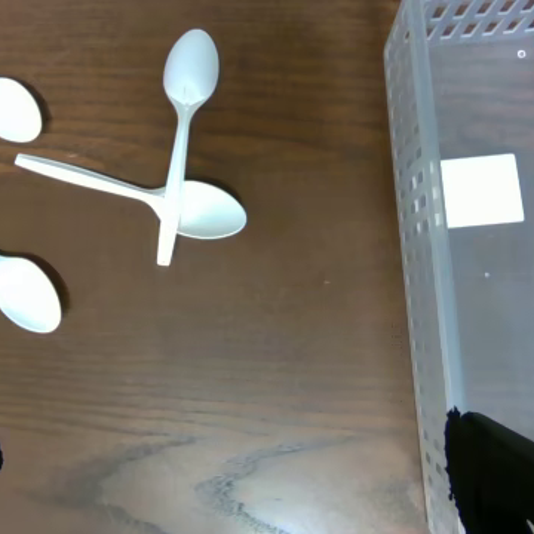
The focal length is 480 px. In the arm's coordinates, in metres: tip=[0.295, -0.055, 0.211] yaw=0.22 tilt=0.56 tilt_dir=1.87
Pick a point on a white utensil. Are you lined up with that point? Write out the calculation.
White utensil: pixel (22, 288)
Spot straight below the gripper: (230, 354)
Gap right in the picture ≈ -0.138 m
Gap up in the picture ≈ 0.043 m
Picture right, in the arm's axes = (cos(yaw), sin(yaw)) = (cos(0.22), sin(0.22)) = (0.976, 0.218)
Picture up, in the arm's axes = (-sin(yaw), cos(yaw)) = (-0.218, 0.976)
Move = gap right × picture right + gap up × picture up = -0.138 × (0.976, 0.218) + 0.043 × (-0.218, 0.976) = (-0.144, 0.012) m
Goal = tip + move = (0.295, -0.055) + (-0.144, 0.012) = (0.151, -0.043) m
Length of the move = √((-0.144)² + 0.012²) = 0.144 m
Lined up (within 0.02 m)? 0.144 ≥ 0.02, so no
